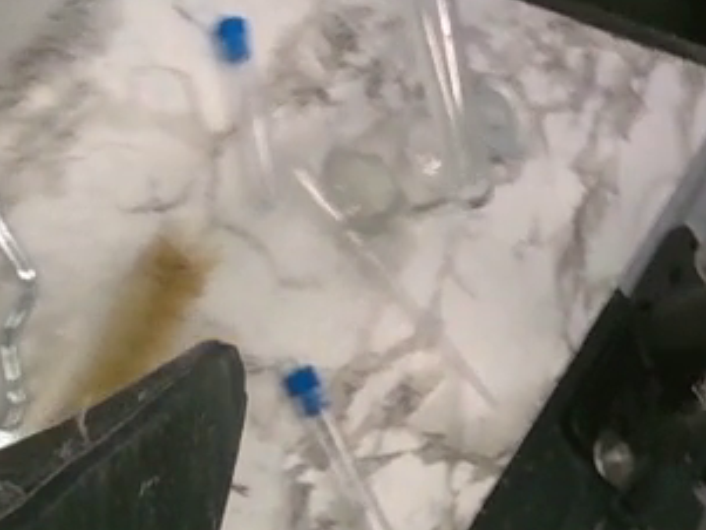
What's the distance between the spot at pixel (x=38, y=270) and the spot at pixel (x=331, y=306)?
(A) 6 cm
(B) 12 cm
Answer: B
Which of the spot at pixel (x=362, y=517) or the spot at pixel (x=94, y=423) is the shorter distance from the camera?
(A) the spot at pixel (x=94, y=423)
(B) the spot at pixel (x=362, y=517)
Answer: A
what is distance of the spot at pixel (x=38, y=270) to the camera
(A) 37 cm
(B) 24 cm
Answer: A
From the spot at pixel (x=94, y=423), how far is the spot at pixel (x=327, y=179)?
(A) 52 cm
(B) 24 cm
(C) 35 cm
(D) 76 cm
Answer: C
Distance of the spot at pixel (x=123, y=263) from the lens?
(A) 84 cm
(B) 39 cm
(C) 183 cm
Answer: B
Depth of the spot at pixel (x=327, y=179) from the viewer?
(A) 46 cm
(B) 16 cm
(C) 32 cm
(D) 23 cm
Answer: A
